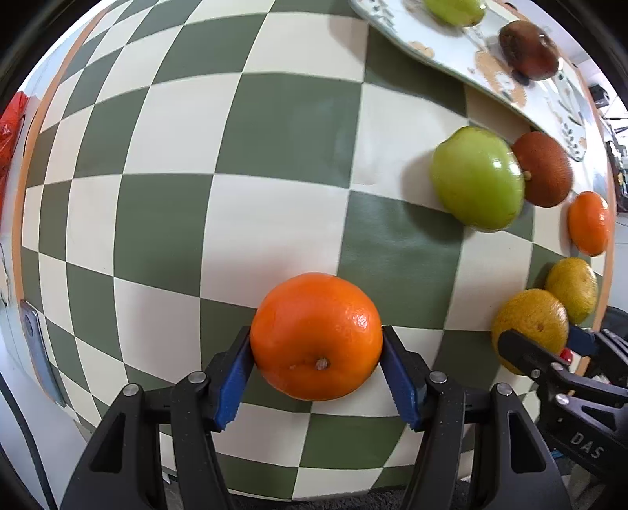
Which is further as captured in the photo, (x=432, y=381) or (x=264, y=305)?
(x=264, y=305)

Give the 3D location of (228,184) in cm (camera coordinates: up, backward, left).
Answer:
(4.6, -12.3, 4.9)

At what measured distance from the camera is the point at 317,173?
12.5 centimetres

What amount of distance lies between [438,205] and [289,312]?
11.0 cm

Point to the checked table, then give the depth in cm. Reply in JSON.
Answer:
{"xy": [196, 176], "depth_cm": 12.2}

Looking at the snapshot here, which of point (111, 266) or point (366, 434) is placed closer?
point (111, 266)

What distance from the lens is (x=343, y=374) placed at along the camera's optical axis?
0.09 metres

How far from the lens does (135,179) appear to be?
0.388ft

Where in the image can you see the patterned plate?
(463, 59)

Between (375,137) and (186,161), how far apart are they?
4.46 inches

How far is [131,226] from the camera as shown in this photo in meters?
0.12

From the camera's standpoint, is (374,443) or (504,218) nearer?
(504,218)

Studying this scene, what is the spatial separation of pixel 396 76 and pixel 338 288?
0.14 metres

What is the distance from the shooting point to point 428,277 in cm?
13.7

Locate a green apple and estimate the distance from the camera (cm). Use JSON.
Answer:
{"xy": [476, 179], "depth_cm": 9.2}

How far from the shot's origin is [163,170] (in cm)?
11.9

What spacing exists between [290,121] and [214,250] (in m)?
0.09

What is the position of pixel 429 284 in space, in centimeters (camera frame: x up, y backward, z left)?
(-1.1, -13.8, -7.1)

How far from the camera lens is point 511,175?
0.273ft

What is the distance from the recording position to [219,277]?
13.1 cm
